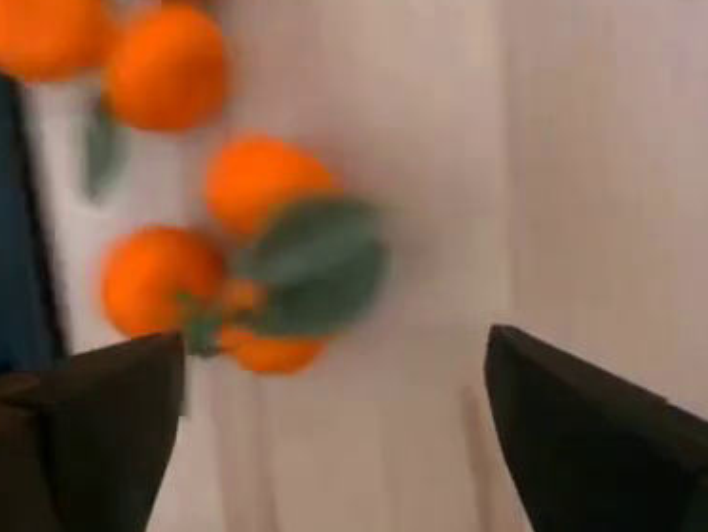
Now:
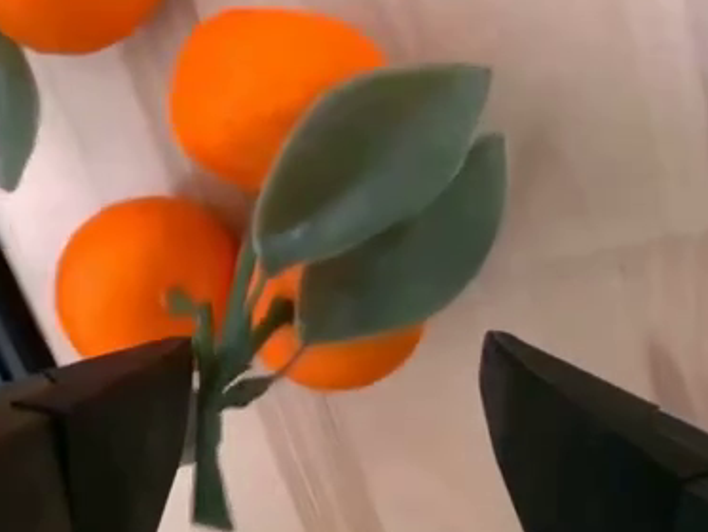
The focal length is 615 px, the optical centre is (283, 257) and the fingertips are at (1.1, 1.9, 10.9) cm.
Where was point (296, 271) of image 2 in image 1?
[256, 291]
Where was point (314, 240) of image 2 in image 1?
[270, 275]
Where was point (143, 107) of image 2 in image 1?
[180, 172]
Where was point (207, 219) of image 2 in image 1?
[206, 248]
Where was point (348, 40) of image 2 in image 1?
[313, 169]
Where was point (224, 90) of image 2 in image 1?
[237, 178]
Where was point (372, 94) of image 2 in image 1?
[320, 208]
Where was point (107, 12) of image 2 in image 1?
[177, 113]
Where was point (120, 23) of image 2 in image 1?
[183, 122]
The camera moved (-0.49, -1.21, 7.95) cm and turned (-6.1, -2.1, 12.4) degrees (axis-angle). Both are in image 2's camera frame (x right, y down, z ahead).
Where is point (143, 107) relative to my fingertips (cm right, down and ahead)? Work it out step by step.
Same point in image 1: (180, 172)
Lens distortion: small
Without the rotation = (180, 172) rotated by (6.1, 2.1, -12.4) degrees = (178, 127)
Parallax in x = 178 − 143 = 35 px
Pixels from centre = 178 − 283 = -105 px
Depth = (focal length × move right − pixels from centre × move ahead) ÷ parallax = (615 × (-0.49) − (-105) × 7.95) ÷ 35 = (-301.35 − (-834.75)) ÷ 35 = 533.4 ÷ 35 = 15.2 cm
Right of the camera = (x − centre x) × depth ÷ focal length = (143 − 283) × 15.2 ÷ 615 = -3.5 cm
Down from the camera = (y − centre y) × depth ÷ focal length = (107 − 257) × 15.2 ÷ 615 = -3.7 cm
From the fingertips = (right, down, depth) − fingertips = (-3.5, -3.7, 15.2) − (1.1, 1.9, 10.9) = (-4.6, -5.6, 4.3) cm
Between the fingers? no
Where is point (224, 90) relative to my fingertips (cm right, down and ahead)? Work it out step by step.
Same point in image 1: (237, 178)
Lens distortion: small
Without the rotation = (237, 178) rotated by (6.1, 2.1, -12.4) degrees = (236, 121)
Parallax in y = 121 − 90 = 31 px
Pixels from centre = 121 − 257 = -136 px
Depth = (focal length × move down − pixels from centre × move ahead) ÷ parallax = (615 × (-1.21) − (-136) × 7.95) ÷ 31 = (-744.15 − (-1081.2)) ÷ 31 = 337.05 ÷ 31 = 10.9 cm
Right of the camera = (x − centre x) × depth ÷ focal length = (224 − 283) × 10.9 ÷ 615 = -1.0 cm
Down from the camera = (y − centre y) × depth ÷ focal length = (90 − 257) × 10.9 ÷ 615 = -3.0 cm
From the fingertips = (right, down, depth) − fingertips = (-1.0, -3.0, 10.9) − (1.1, 1.9, 10.9) = (-2.1, -4.9, 0.0) cm
Between the fingers? no
